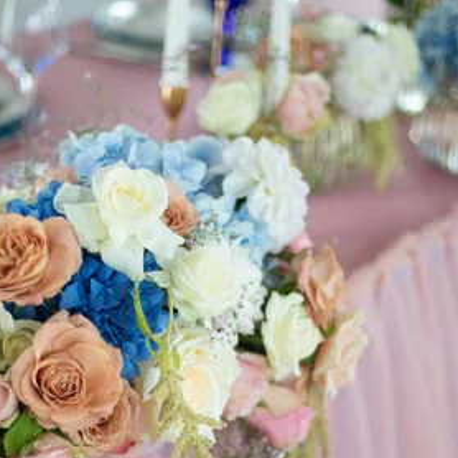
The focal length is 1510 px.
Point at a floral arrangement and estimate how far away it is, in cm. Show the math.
Location: (323, 86)
Opposite edges: (198, 114), (419, 65)
Span in pixels = √((419 − 198)² + (114 − 65)²) = 226 px
True span ≈ 27.3 cm
Depth = focal length × true span / span in pixels = 1510 × 27.3 / 226 = 182.4 cm
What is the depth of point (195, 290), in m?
1.348
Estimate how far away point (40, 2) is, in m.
1.910
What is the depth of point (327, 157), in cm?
186.3
